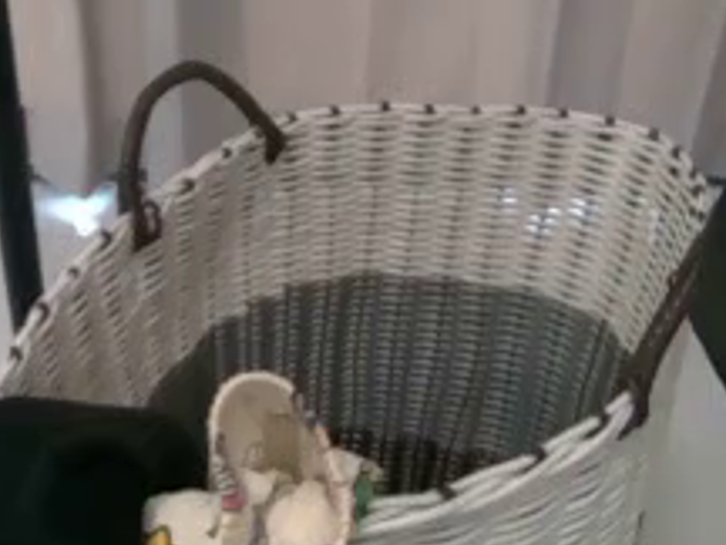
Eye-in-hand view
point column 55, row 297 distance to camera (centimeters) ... 56
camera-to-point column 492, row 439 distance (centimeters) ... 90
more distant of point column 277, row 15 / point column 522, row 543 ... point column 277, row 15
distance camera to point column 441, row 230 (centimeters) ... 82
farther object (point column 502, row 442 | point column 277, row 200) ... point column 502, row 442
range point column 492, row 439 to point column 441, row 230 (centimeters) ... 19
